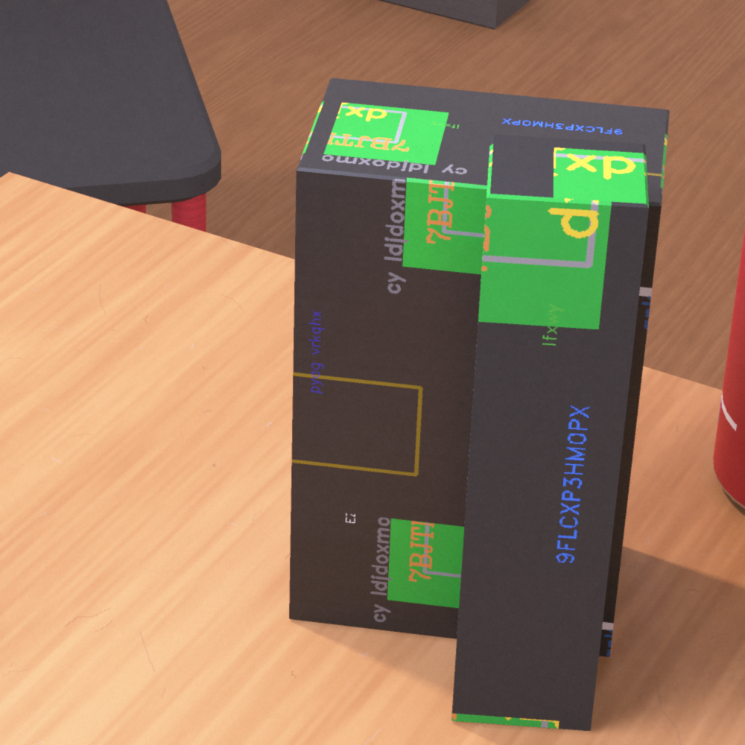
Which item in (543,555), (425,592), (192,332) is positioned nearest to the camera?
(543,555)

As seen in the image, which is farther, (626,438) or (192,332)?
(192,332)

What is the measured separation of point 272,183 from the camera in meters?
2.76

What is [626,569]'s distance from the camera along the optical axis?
0.78m

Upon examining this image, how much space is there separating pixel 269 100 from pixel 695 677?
2.27 metres

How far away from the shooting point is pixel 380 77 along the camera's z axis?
301.5cm

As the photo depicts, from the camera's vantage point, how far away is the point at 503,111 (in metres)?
0.69

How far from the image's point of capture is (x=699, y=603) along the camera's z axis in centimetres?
76.2

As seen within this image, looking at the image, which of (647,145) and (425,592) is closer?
(647,145)

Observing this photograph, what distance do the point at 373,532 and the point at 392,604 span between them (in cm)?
2.9

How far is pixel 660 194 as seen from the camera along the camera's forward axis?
2.139 ft

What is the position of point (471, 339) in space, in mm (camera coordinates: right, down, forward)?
(29, -10, 680)

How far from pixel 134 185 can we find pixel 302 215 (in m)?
1.16

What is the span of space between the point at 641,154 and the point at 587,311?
4.6cm

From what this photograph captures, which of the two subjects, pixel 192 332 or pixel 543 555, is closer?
pixel 543 555

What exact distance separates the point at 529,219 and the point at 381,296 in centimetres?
7.8

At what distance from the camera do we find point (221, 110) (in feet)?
9.59

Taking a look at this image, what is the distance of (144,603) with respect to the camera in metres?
0.75

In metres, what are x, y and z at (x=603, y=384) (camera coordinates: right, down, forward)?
(0.064, 0.003, 0.638)

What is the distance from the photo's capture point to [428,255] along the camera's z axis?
2.187ft

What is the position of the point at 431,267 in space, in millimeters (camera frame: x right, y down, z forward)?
(17, -30, 669)

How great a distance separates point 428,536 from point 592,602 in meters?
0.07

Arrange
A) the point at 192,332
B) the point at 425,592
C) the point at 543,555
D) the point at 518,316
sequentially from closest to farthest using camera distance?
the point at 518,316 → the point at 543,555 → the point at 425,592 → the point at 192,332
